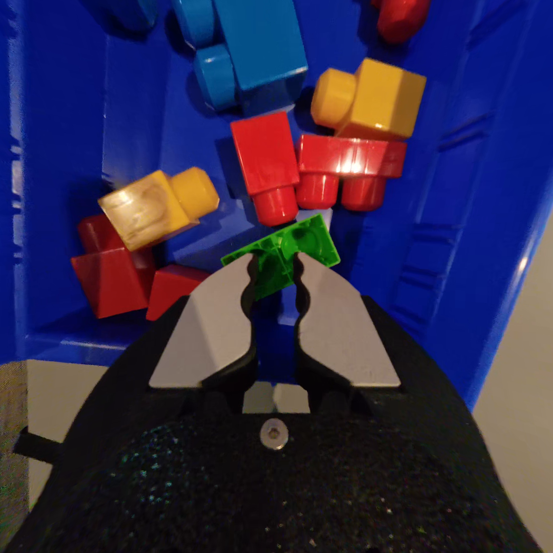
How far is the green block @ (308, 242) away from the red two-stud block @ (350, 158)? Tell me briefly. 5.4cm or so.
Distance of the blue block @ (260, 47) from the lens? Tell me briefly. Somewhere near 11.8cm.
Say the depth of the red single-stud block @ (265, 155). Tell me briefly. Approximately 13.0cm.
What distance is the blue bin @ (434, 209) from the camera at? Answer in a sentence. It's 11.9cm away.
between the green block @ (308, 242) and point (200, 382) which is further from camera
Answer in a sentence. The more distant is the green block @ (308, 242).
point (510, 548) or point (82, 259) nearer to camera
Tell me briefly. Closer: point (510, 548)
